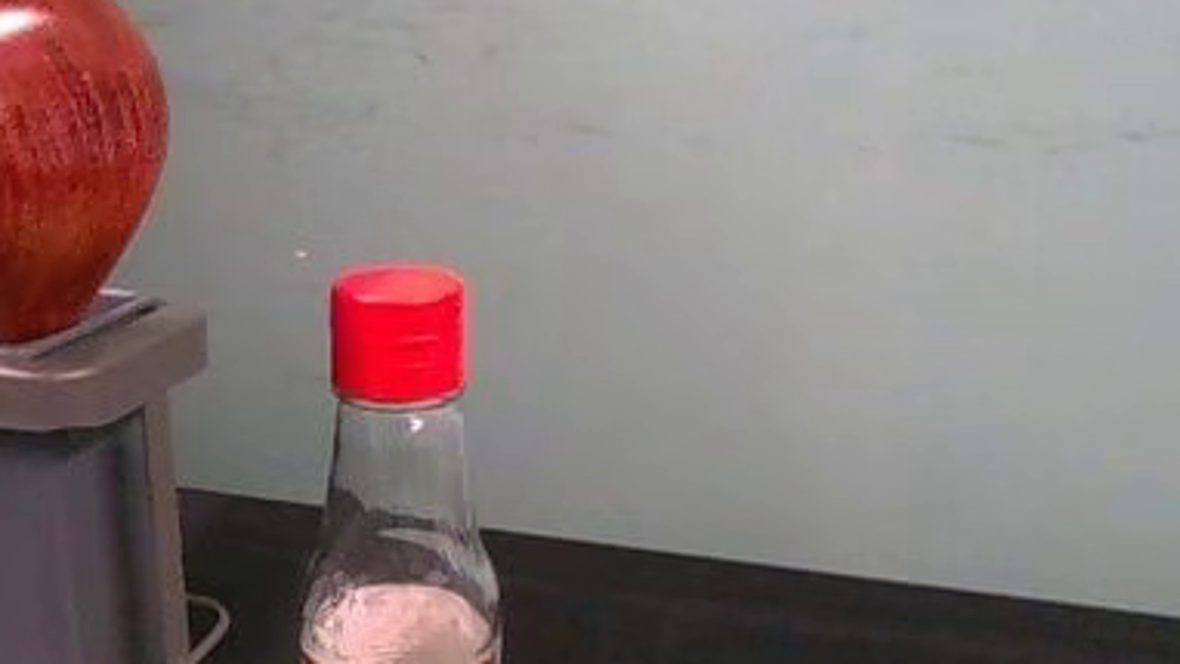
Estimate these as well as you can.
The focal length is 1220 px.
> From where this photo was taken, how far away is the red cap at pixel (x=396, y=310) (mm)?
The red cap at pixel (x=396, y=310) sits about 245 millimeters away.
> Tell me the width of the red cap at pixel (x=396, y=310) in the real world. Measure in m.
About 0.028 meters, judging by the image.
